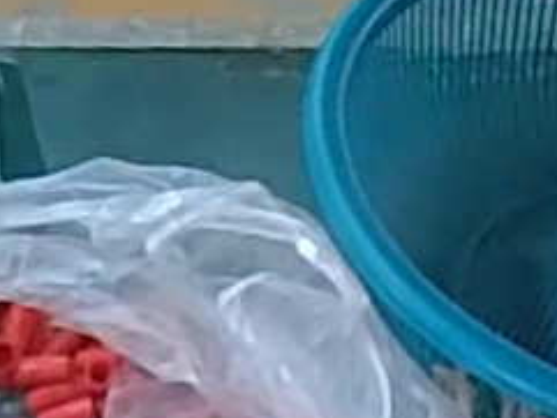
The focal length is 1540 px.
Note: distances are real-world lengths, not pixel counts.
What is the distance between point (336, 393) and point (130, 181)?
11.9 centimetres

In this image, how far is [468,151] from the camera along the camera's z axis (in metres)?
0.675

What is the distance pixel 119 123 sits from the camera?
2.341ft

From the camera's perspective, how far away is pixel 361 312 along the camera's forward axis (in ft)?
1.764

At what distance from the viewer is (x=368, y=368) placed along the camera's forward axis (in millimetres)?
528

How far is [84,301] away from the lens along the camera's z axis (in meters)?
0.579

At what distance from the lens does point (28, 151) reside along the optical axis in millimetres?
699

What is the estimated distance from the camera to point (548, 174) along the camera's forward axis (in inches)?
27.32

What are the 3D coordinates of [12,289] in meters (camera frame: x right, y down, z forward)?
(-0.100, 0.030, 0.587)

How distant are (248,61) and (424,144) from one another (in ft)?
0.411

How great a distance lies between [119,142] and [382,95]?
134mm

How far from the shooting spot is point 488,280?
25.69 inches

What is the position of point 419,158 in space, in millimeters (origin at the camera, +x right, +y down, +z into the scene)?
(61, -22, 658)

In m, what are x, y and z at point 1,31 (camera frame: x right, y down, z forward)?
(-0.133, -0.086, 0.745)

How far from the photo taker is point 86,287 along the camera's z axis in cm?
56.8

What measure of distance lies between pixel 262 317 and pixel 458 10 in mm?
206

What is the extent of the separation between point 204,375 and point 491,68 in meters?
0.206
